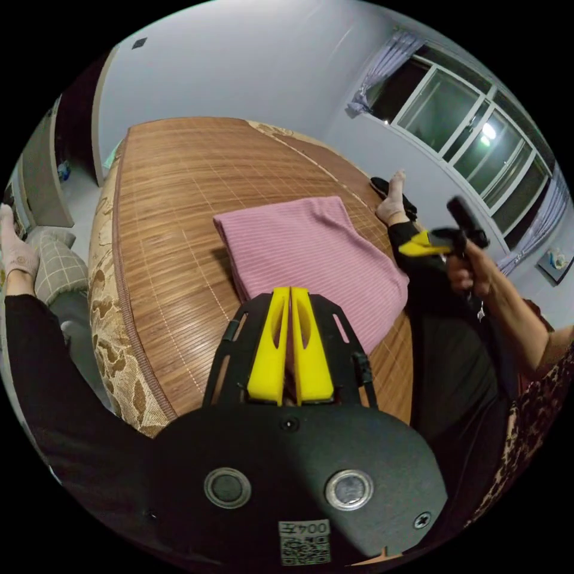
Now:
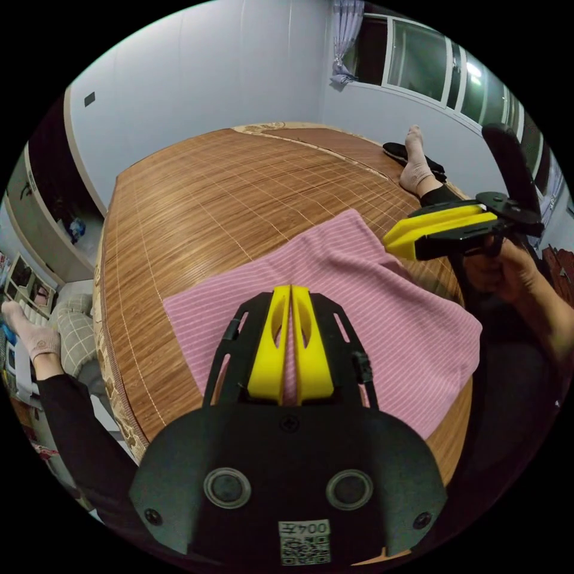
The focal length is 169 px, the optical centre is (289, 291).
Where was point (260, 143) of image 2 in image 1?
[271, 145]
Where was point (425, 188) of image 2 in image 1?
[394, 220]
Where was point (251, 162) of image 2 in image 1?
[263, 159]
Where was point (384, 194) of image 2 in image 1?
[361, 216]
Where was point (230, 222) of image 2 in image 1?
[247, 200]
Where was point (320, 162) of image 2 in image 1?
[317, 177]
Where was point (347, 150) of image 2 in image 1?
[340, 174]
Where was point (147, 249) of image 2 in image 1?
[170, 197]
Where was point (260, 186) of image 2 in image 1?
[271, 181]
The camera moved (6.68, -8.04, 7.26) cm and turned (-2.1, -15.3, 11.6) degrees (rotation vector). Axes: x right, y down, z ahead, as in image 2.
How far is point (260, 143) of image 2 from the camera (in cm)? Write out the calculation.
In image 1: (271, 145)
Lens distortion: too large to triangulate
Depth ≈ 59.6 cm
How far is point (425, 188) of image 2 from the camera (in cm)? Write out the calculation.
In image 1: (394, 220)
Lens distortion: too large to triangulate
Depth ≈ 38.4 cm
